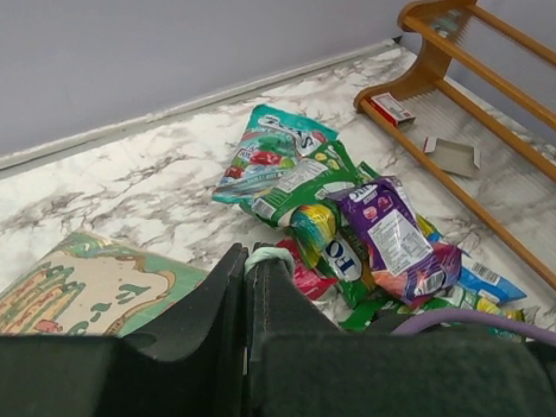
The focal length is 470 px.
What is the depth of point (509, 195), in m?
0.655
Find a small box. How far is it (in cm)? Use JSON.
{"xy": [457, 159], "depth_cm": 67.6}
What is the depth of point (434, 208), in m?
0.623
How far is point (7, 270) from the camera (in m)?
0.493
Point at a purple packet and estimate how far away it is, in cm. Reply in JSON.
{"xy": [379, 213], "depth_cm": 48.0}
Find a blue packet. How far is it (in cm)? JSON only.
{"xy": [479, 279], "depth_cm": 50.9}
